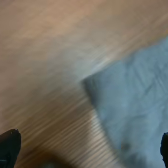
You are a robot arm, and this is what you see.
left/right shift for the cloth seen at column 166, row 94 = Right 9cm.
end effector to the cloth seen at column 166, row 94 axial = 9cm.
